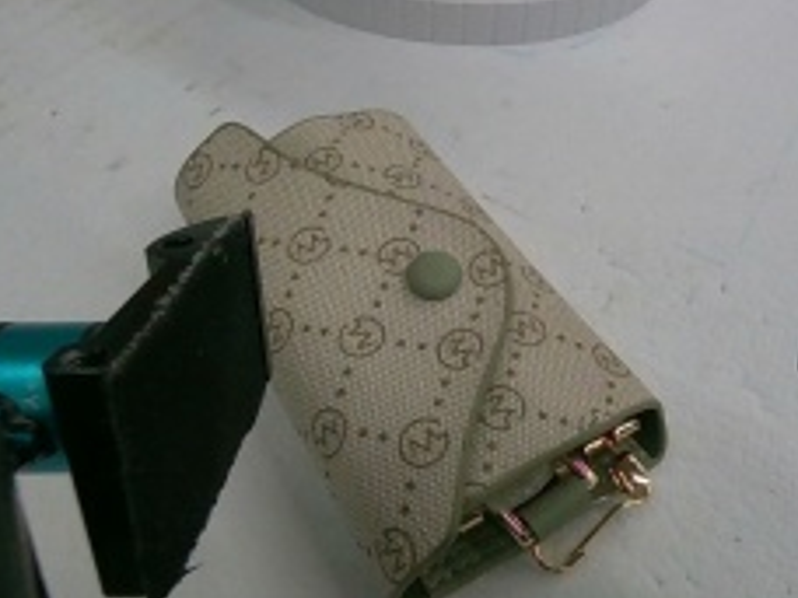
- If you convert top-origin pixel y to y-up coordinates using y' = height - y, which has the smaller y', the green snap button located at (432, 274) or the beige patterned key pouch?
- The beige patterned key pouch.
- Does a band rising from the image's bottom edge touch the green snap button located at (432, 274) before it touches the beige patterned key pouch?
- No.
